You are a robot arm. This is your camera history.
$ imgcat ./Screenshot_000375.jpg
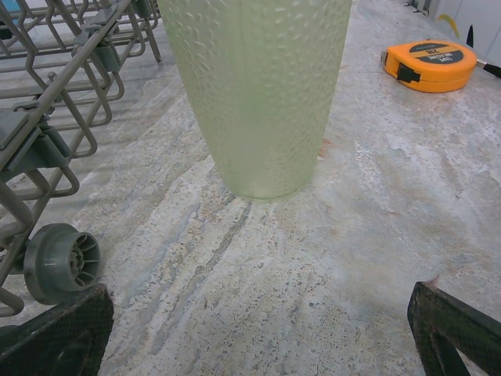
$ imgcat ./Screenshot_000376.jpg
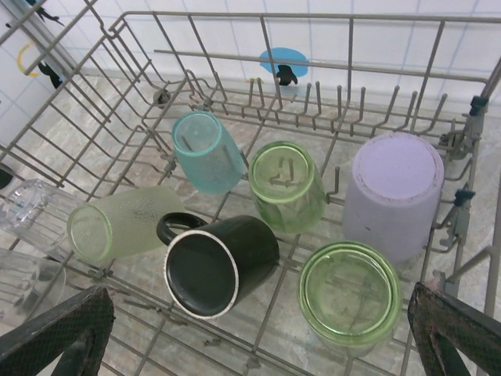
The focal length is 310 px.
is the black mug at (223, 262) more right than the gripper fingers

No.

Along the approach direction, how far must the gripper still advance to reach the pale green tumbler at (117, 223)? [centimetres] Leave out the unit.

18.3

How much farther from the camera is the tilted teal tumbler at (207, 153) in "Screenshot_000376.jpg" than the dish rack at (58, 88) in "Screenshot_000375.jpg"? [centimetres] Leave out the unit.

18.7

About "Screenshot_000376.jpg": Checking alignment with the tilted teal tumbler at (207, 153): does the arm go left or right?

left

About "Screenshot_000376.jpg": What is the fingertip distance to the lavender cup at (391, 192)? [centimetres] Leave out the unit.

15.3

